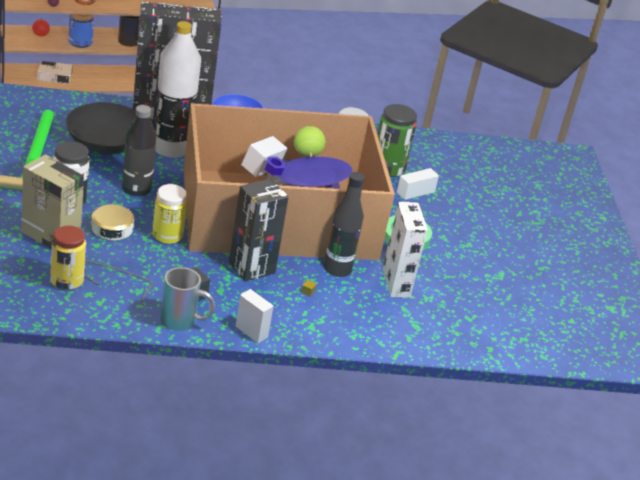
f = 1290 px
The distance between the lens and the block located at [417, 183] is two hundred ninety centimetres.
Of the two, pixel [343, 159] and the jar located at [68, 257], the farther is pixel [343, 159].
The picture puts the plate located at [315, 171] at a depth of two hundred seventy-four centimetres.
